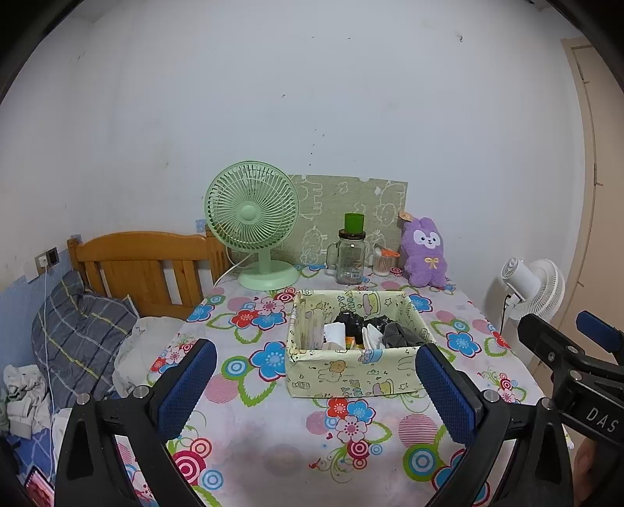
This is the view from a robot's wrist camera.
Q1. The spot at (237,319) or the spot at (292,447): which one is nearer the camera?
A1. spot at (292,447)

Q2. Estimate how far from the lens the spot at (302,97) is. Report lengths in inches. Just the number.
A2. 22.9

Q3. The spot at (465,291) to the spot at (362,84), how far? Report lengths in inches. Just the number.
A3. 33.1

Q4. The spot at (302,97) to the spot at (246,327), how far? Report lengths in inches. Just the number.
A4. 26.0

